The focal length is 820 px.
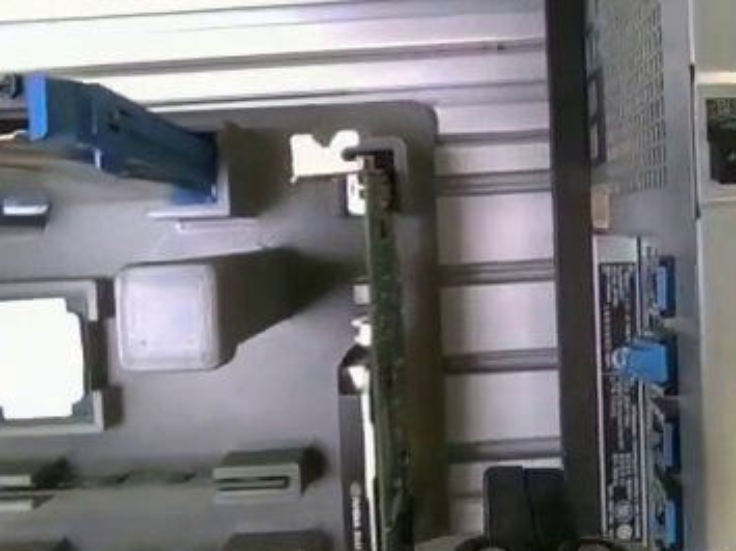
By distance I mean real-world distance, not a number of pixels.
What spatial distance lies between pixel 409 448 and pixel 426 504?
33 millimetres

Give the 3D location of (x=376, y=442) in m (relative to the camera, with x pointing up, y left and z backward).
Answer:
(-0.057, -0.003, -0.284)

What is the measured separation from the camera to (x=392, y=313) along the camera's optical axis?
31.4 centimetres

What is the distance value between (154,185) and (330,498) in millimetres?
152

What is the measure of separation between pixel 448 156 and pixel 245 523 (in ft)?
0.598

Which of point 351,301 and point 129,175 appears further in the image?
point 351,301

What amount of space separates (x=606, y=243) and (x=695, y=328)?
0.150 metres

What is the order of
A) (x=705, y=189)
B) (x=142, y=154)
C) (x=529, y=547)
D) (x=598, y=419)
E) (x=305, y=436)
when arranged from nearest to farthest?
(x=529, y=547) < (x=705, y=189) < (x=142, y=154) < (x=598, y=419) < (x=305, y=436)

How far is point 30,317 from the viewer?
1.177 ft

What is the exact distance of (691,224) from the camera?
0.186 meters

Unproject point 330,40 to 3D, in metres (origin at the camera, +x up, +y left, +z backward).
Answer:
(0.105, 0.016, -0.362)

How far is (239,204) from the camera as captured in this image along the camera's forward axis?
1.106 feet

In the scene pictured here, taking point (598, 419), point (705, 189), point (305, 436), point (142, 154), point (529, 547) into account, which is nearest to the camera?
point (529, 547)

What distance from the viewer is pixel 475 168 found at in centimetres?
35.7

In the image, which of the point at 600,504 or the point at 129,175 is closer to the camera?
the point at 129,175

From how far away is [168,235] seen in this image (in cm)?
36.3

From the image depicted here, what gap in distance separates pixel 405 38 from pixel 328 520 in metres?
0.214

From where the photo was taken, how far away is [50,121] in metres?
0.202

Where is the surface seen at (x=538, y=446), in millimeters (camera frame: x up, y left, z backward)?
(-76, -76, -359)

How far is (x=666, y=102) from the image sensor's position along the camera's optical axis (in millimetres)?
203

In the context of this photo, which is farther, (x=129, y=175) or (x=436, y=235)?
(x=436, y=235)

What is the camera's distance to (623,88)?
26.2 centimetres

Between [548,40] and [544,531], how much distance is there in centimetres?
25.6
